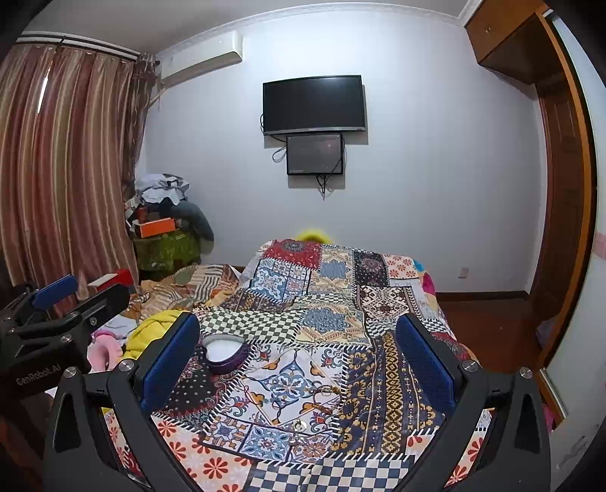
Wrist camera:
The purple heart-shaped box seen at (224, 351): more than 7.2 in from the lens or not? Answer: yes
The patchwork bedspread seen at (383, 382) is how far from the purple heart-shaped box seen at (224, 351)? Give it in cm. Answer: roughly 31.3 cm
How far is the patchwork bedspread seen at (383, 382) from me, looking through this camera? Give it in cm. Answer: roughly 32.4 cm
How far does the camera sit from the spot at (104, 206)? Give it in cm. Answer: roughly 140.4 cm
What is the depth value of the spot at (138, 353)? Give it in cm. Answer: roughly 50.0 cm
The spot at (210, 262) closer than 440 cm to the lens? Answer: yes
